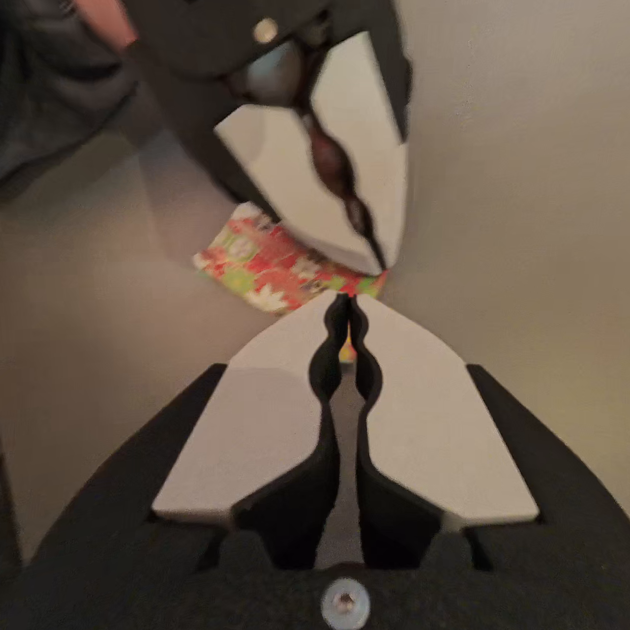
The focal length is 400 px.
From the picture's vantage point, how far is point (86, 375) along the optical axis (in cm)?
21.5

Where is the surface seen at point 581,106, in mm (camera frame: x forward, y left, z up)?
(200, -141, 109)

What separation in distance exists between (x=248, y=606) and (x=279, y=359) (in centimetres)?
5.4

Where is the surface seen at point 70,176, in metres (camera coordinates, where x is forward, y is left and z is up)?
(0.259, 0.145, 0.083)

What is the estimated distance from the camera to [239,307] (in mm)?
208

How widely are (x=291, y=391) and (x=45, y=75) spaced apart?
0.24m

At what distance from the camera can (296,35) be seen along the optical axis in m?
0.14

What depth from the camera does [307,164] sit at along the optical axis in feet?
0.52

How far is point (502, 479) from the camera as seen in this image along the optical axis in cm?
6.5

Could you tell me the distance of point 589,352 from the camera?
0.16m

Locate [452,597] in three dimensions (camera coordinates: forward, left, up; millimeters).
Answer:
(47, -18, -36)

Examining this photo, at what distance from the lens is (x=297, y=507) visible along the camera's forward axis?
0.07m

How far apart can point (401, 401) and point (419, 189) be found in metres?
0.15

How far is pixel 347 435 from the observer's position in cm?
17.6

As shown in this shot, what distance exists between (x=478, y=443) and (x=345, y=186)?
13.6 centimetres

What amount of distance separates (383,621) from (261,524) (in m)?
0.03

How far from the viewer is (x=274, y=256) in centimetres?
21.2
